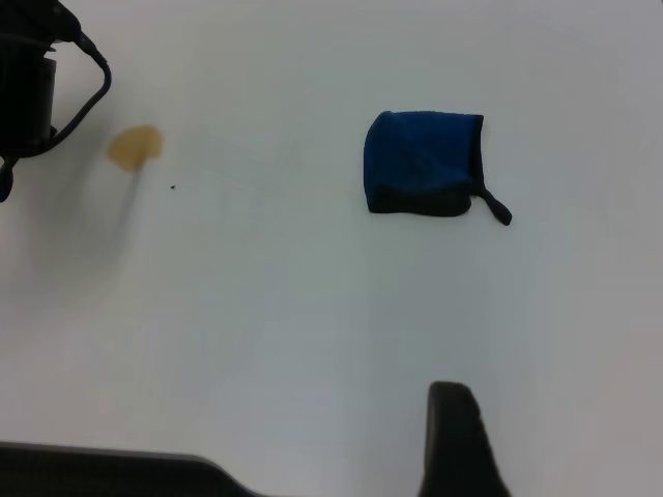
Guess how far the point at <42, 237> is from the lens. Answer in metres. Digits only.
0.569
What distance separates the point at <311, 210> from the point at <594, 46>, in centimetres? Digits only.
38.4
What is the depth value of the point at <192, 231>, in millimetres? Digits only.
573
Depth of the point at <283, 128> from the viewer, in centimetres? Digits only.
63.9
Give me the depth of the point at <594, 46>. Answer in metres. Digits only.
0.705
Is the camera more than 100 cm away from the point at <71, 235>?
No.
